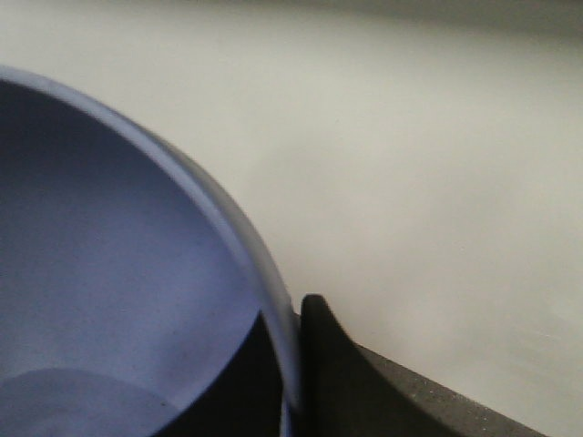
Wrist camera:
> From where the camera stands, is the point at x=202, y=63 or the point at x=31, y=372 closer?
The point at x=31, y=372 sits closer.
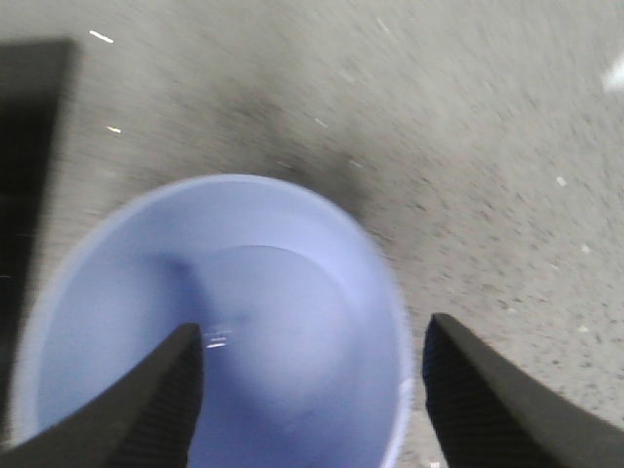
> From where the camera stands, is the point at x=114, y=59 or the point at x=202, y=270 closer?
The point at x=202, y=270 sits closer.
